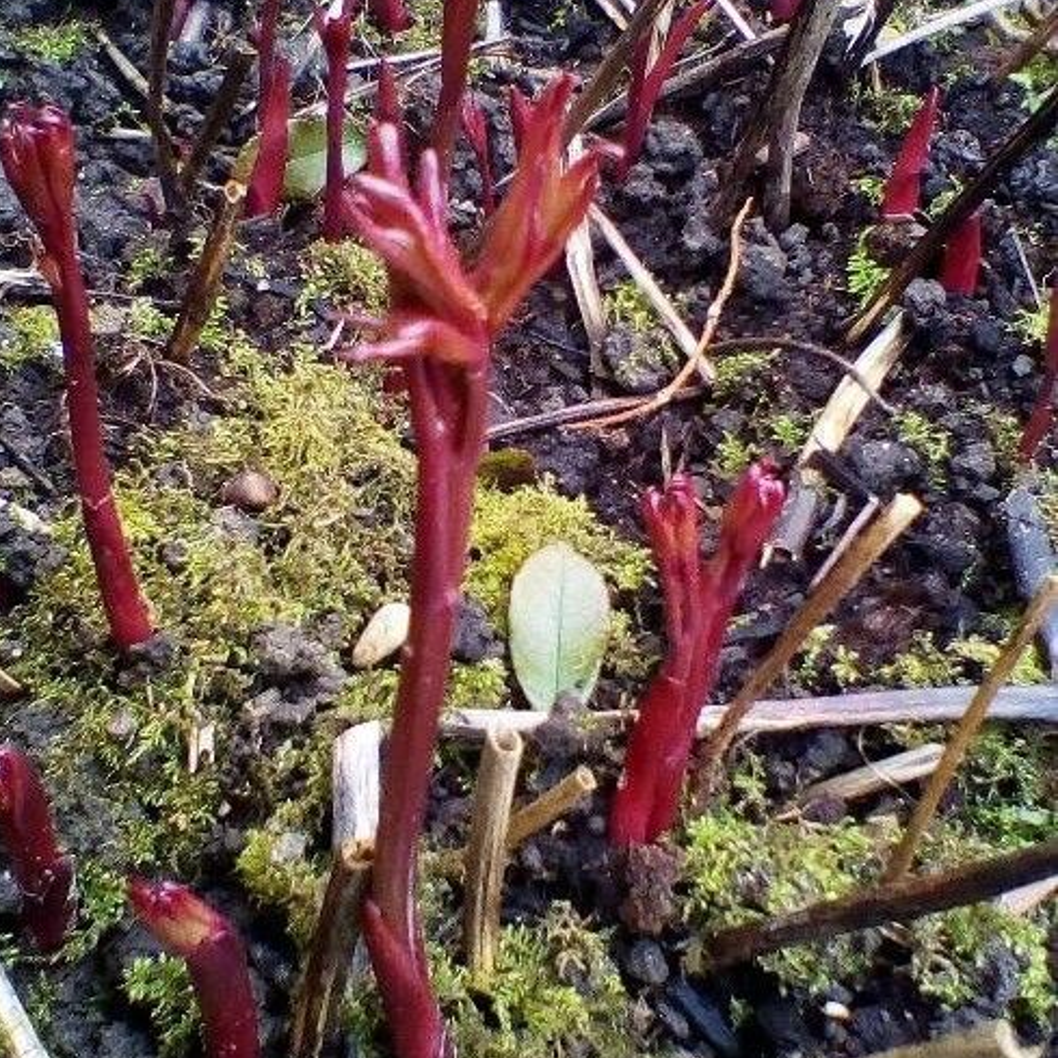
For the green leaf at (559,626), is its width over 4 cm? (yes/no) No
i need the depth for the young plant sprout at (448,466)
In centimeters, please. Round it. It's roughly 33 cm from the lens.
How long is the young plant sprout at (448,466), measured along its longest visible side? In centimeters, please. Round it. 14 cm end to end.
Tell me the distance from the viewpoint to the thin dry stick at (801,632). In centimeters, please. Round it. Approximately 40 cm.
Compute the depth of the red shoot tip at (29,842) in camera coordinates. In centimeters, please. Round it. It's about 40 cm away.
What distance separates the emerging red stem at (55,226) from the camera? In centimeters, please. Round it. The emerging red stem at (55,226) sits about 40 cm away.
